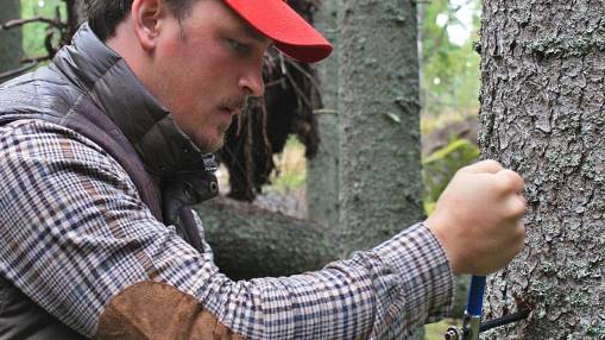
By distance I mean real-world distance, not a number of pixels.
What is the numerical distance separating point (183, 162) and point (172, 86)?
17 cm

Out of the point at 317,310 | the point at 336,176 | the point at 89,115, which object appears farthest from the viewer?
the point at 336,176

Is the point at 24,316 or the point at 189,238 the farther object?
the point at 189,238

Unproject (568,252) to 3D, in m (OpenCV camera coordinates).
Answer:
(0.52, 0.16, 1.73)

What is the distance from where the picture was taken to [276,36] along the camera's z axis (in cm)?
183

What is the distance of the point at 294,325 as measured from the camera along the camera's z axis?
1.55 metres

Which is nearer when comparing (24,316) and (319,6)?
(24,316)

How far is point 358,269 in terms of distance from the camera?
159 centimetres

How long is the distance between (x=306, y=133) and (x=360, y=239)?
8.39 ft

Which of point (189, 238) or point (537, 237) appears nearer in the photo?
point (537, 237)

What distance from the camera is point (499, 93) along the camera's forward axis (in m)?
1.89

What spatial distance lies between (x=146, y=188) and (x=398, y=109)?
339 cm

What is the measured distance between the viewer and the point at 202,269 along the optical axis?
1571 mm

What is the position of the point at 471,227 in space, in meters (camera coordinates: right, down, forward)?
(0.30, 0.10, 1.56)

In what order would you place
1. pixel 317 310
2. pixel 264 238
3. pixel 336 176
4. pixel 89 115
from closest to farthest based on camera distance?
pixel 317 310 < pixel 89 115 < pixel 264 238 < pixel 336 176

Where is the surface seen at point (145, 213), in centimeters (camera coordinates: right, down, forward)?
(-28, 8, 164)

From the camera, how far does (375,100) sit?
509 cm

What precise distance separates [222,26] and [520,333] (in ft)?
2.90

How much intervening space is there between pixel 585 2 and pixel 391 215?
3.36 metres

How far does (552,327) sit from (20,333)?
1017 mm

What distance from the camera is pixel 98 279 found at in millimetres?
1563

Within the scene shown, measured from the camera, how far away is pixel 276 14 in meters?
1.90

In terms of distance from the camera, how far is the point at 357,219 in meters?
5.09
